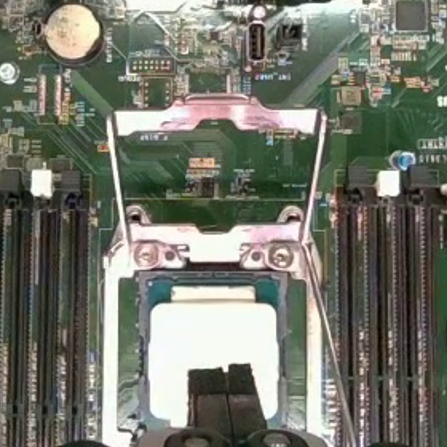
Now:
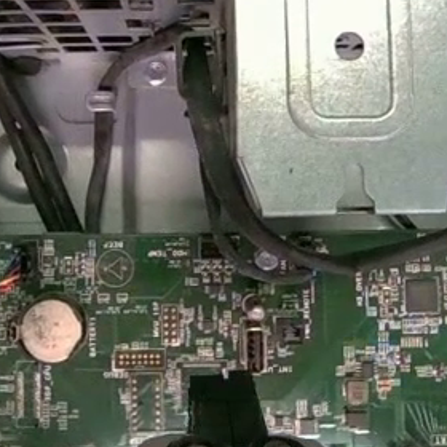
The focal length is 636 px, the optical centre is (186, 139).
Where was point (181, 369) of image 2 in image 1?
[189, 74]
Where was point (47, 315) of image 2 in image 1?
[68, 17]
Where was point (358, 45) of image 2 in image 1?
out of view
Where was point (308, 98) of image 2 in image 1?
out of view
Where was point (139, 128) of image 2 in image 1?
out of view
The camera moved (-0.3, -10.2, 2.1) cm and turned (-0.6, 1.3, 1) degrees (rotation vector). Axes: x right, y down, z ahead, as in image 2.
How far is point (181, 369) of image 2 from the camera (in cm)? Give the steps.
In image 1: (189, 74)
Lens distortion: small
Corrected for the turn = (189, 74) rotated by (0.6, -1.3, -1) degrees = (173, 67)
Disparity in y = 67 - 369 = -302 px
Pixels from centre = 67 - 139 = -72 px
Depth = (focal length * move down - pixels from centre * move ahead) / disparity = (636 * (-10.2) - (-72) * 2.1) / (-302) = (-6487.2 - (-151.2)) / (-302) = -6336 / (-302) = 21.0 cm
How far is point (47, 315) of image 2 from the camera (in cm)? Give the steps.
In image 1: (68, 17)
Lens distortion: small
Corrected for the turn = (68, 17) rotated by (0.6, -1.3, -1) degrees = (51, 12)
Disparity in y = 12 - 315 = -303 px
Pixels from centre = 12 - 139 = -127 px
Depth = (focal length * move down - pixels from centre * move ahead) / disparity = (636 * (-10.2) - (-127) * 2.1) / (-303) = (-6487.2 - (-266.7)) / (-303) = -6220.5 / (-303) = 20.5 cm
